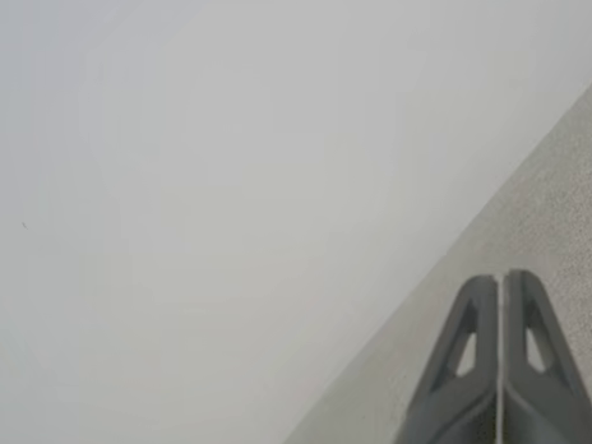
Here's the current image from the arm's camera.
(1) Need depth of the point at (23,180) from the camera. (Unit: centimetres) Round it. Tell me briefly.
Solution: The point at (23,180) is at a depth of 72 centimetres.
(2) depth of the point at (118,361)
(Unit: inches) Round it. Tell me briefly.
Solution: From the lens, the point at (118,361) is about 33 inches away.
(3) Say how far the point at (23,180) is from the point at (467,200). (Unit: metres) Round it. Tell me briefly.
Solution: The point at (23,180) and the point at (467,200) are 0.44 metres apart.
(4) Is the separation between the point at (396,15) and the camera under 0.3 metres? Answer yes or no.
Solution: no
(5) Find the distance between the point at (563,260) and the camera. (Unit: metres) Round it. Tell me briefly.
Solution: The point at (563,260) is at a depth of 0.30 metres.
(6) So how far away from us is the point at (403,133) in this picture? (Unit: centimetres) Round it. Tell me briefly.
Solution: Looking through the camera, the point at (403,133) is about 64 centimetres away.
